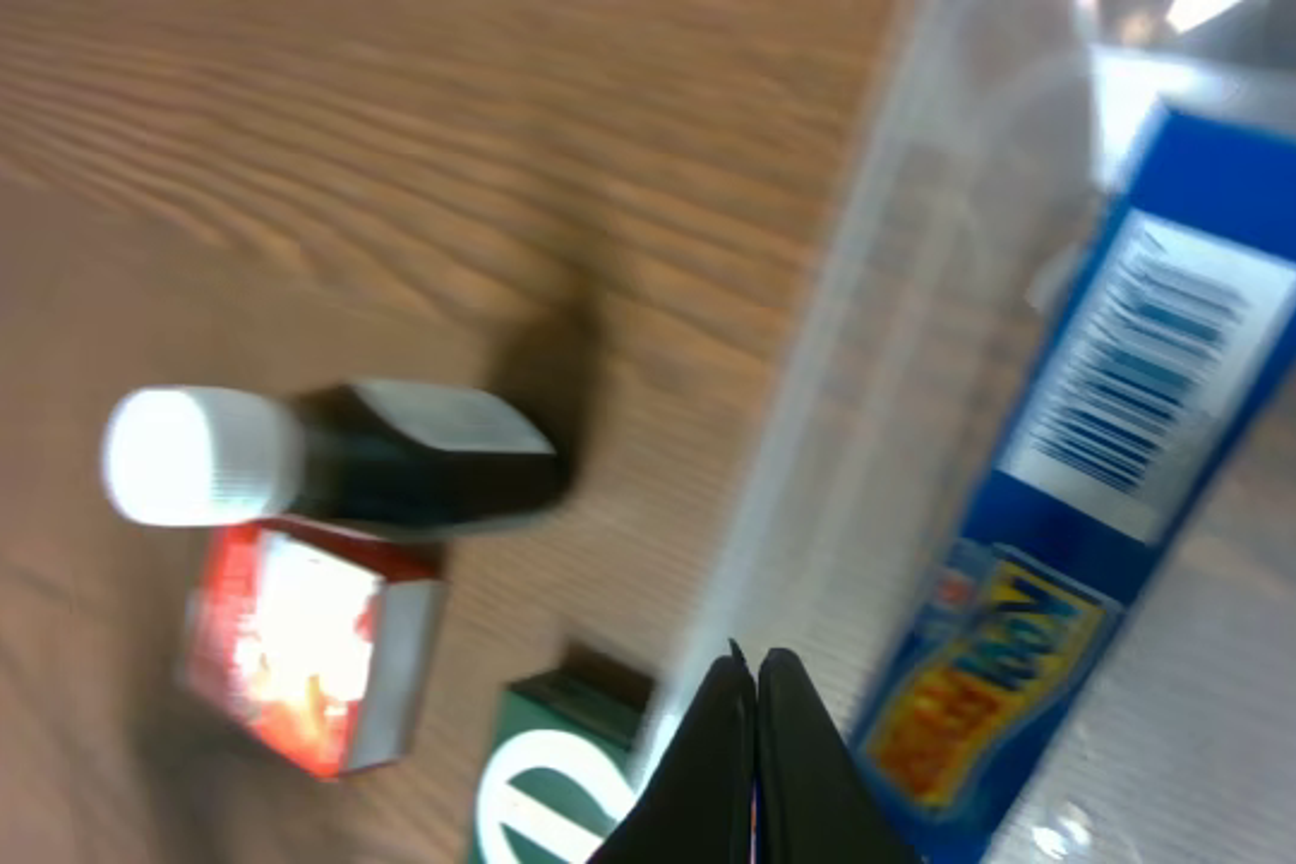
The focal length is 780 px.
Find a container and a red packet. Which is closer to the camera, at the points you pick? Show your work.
Container: pixel (1292, 733), depth: about 16.6 cm
Red packet: pixel (315, 620), depth: about 24.8 cm
Compare the depths: 16.6 < 24.8
Closer to the camera: container
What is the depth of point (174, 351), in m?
0.344
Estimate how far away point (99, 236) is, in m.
0.373
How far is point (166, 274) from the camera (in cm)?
34.8
